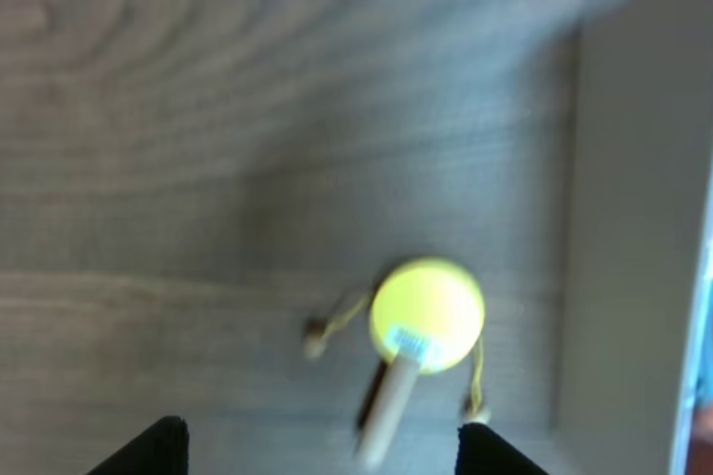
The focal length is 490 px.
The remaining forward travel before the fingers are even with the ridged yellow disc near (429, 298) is 4.7 in.
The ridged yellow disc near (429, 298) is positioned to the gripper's right.
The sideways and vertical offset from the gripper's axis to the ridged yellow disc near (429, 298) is 1.8 in right and 1.4 in down.
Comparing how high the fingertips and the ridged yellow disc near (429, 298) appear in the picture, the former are lower.
